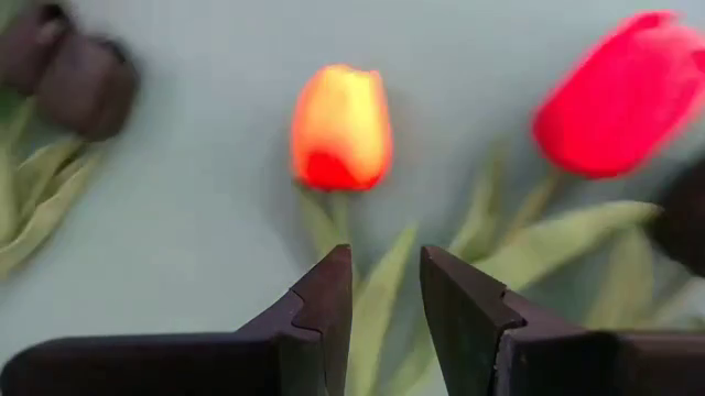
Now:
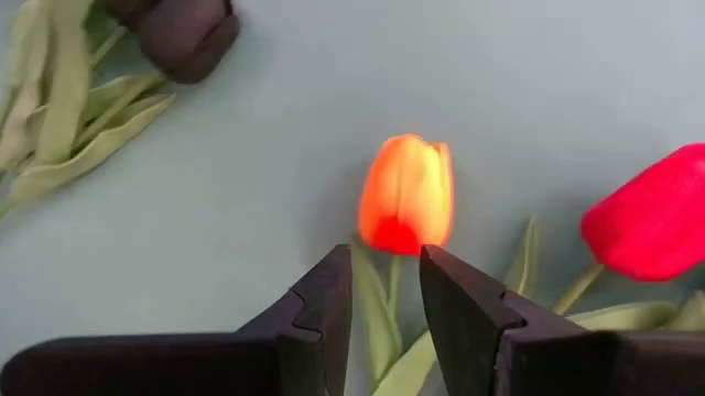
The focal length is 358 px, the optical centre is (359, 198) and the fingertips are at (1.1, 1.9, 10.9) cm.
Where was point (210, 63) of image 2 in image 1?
[120, 114]
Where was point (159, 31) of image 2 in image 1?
[56, 97]
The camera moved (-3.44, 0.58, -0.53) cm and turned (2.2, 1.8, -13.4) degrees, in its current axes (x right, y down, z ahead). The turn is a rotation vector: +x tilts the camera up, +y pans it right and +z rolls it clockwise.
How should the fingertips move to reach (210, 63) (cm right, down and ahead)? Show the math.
In image 1: (120, 114)
Lens distortion: small
Corrected for the turn = (120, 114) rotated by (-2.2, -1.8, 13.4) degrees = (131, 72)
Shift in x = 131 − 210 = -79 px
Pixels from centre = 131 − 359 = -228 px
Depth = (focal length × move right − pixels from centre × move ahead) / shift = (358 × (-3.44) − (-228) × (-0.53)) / (-79) = (-1231.52 − 120.84) / (-79) = -1352.36 / (-79) = 17.1 cm
Right of the camera = (x − centre x) × depth / focal length = (210 − 359) × 17.1 / 358 = -7.1 cm
Down from the camera = (y − centre y) × depth / focal length = (63 − 198) × 17.1 / 358 = -6.4 cm
From the fingertips = (right, down, depth) − fingertips = (-7.1, -6.4, 17.1) − (1.1, 1.9, 10.9) = (-8.2, -8.3, 6.2) cm
Between the fingers? no
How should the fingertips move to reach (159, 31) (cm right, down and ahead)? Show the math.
In image 1: (56, 97)
Lens distortion: small
Corrected for the turn = (56, 97) rotated by (-2.2, -1.8, 13.4) degrees = (72, 40)
Shift in x = 72 − 159 = -87 px
Pixels from centre = 72 − 359 = -287 px
Depth = (focal length × move right − pixels from centre × move ahead) / shift = (358 × (-3.44) − (-287) × (-0.53)) / (-87) = (-1231.52 − 152.11) / (-87) = -1383.63 / (-87) = 15.9 cm
Right of the camera = (x − centre x) × depth / focal length = (159 − 359) × 15.9 / 358 = -8.9 cm
Down from the camera = (y − centre y) × depth / focal length = (31 − 198) × 15.9 / 358 = -7.4 cm
From the fingertips = (right, down, depth) − fingertips = (-8.9, -7.4, 15.9) − (1.1, 1.9, 10.9) = (-10.0, -9.3, 5.0) cm
Between the fingers? no
